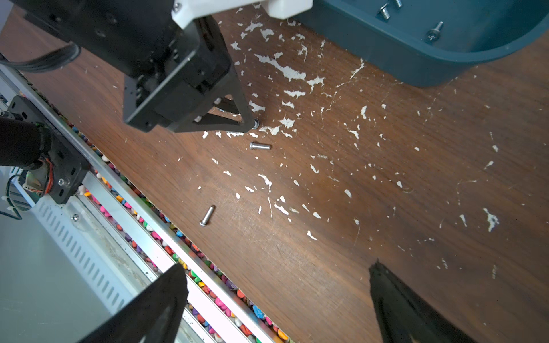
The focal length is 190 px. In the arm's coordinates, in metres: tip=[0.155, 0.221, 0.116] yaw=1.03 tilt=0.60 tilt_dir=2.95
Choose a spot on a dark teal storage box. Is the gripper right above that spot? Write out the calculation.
Dark teal storage box: at (489, 29)
Going straight down, the gripper lands at: (301, 229)
Offset right in the image ≈ 0.171 m
Offset up in the image ≈ 0.174 m
Image right, in the arm's axes = (cos(yaw), sin(yaw)) = (cos(1.03), sin(1.03)) = (0.515, 0.857)
Image up, in the arm's axes = (-sin(yaw), cos(yaw)) = (-0.857, 0.515)
Move = offset right × image right + offset up × image up = 0.171 × (0.515, 0.857) + 0.174 × (-0.857, 0.515) = (-0.061, 0.236) m
Goal = tip + move = (0.155, 0.221) + (-0.061, 0.236) = (0.094, 0.457) m
Distance to move = √((-0.061)² + 0.236²) = 0.244 m
Lined up (within 0.02 m)? 0.244 ≥ 0.02, so no
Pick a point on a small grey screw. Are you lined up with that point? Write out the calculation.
Small grey screw: at (384, 13)
Going straight down, the gripper lands at: (301, 229)
Offset right in the image ≈ 0.087 m
Offset up in the image ≈ 0.205 m
Image right, in the arm's axes = (cos(yaw), sin(yaw)) = (cos(1.03), sin(1.03)) = (0.515, 0.857)
Image up, in the arm's axes = (-sin(yaw), cos(yaw)) = (-0.857, 0.515)
Move = offset right × image right + offset up × image up = 0.087 × (0.515, 0.857) + 0.205 × (-0.857, 0.515) = (-0.131, 0.180) m
Goal = tip + move = (0.155, 0.221) + (-0.131, 0.180) = (0.024, 0.401) m
Distance to move = √((-0.131)² + 0.180²) = 0.223 m
Lined up (within 0.02 m)? 0.223 ≥ 0.02, so no
